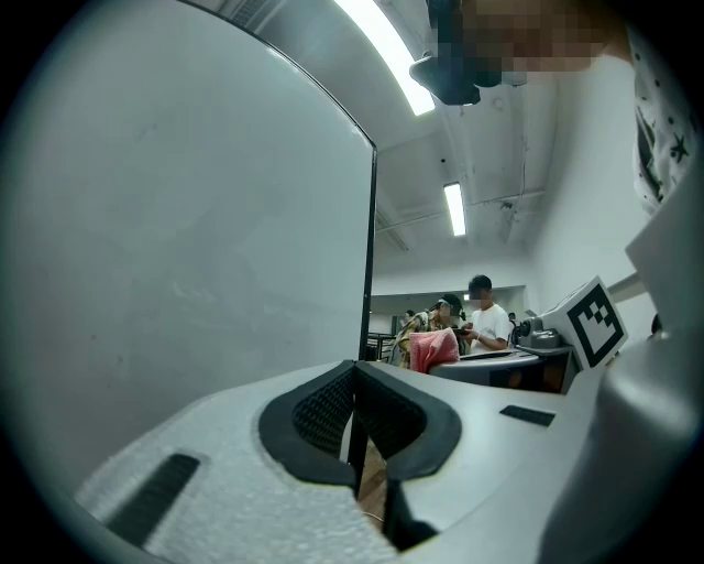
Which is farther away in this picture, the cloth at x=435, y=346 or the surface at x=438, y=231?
the surface at x=438, y=231
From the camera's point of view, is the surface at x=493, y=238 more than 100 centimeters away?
yep
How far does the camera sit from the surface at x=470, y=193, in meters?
2.116 meters
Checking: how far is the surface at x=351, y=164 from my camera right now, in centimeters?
32.9 centimeters
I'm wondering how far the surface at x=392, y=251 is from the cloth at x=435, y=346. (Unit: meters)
4.564 meters
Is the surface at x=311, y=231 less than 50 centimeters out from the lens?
yep
